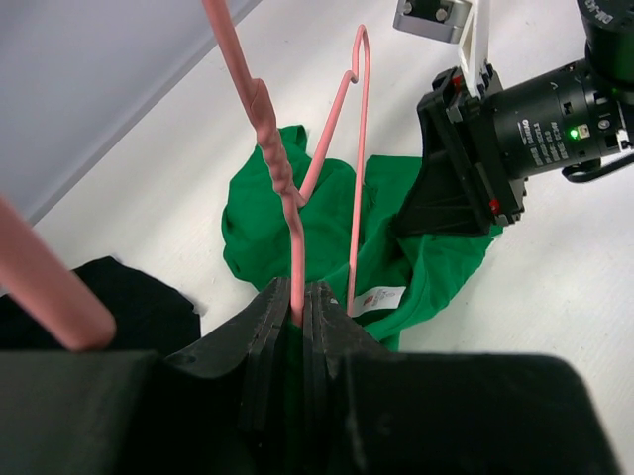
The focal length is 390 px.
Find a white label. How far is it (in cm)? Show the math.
Position in the image: (379, 297)
Edges: (353, 304), (403, 294)
Size in pixels = √((403 − 353)² + (304 − 294)²) = 51 px
Physical size ≈ 4.1 cm
Distance = focal length × physical size / size in pixels = 390 × 4.1 / 51 = 31.4 cm
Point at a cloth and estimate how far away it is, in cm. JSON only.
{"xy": [430, 264], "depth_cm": 31.7}
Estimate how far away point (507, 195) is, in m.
0.239
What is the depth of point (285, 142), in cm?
48.9
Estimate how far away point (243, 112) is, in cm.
53.6
